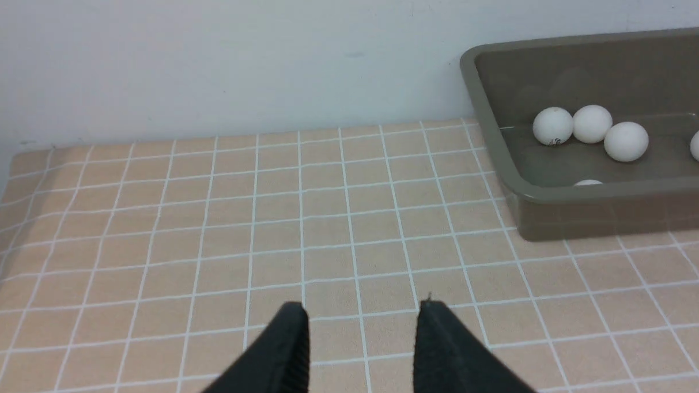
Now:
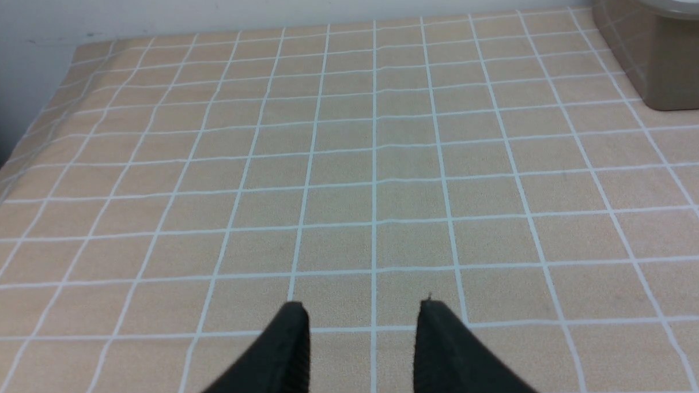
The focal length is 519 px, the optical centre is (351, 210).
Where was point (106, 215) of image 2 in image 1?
[68, 367]
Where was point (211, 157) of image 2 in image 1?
[159, 296]
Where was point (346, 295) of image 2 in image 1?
out of view
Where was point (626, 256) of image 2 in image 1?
hidden
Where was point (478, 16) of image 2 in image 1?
[388, 129]
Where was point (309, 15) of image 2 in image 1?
[238, 126]
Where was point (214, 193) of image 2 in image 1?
[164, 339]
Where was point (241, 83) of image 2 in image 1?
[180, 208]
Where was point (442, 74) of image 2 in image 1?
[359, 197]
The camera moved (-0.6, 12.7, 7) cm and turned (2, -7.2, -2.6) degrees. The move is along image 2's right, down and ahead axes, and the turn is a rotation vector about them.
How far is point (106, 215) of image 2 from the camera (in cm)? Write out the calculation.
Match in image 1: (68, 367)
Lens distortion: small
Corrected for the turn = (68, 367) rotated by (-2, 7.2, 2.6) degrees = (138, 366)
Parallax in y = 366 - 215 = 151 px
Pixels from centre = 366 - 210 = 156 px
Depth = (focal length * move down - pixels from centre * move ahead) / parallax = (519 * 12.7 - 156 * 7) / 151 = (6591.3 - 1092) / 151 = 5499.3 / 151 = 36.4 cm
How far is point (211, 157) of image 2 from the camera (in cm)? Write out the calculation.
Match in image 1: (159, 296)
Lens distortion: small
Corrected for the turn = (159, 296) rotated by (-2, 7.2, 2.6) degrees = (225, 304)
Parallax in y = 304 - 157 = 147 px
Pixels from centre = 304 - 210 = 94 px
Depth = (focal length * move down - pixels from centre * move ahead) / parallax = (519 * 12.7 - 94 * 7) / 147 = (6591.3 - 658) / 147 = 5933.3 / 147 = 40.4 cm
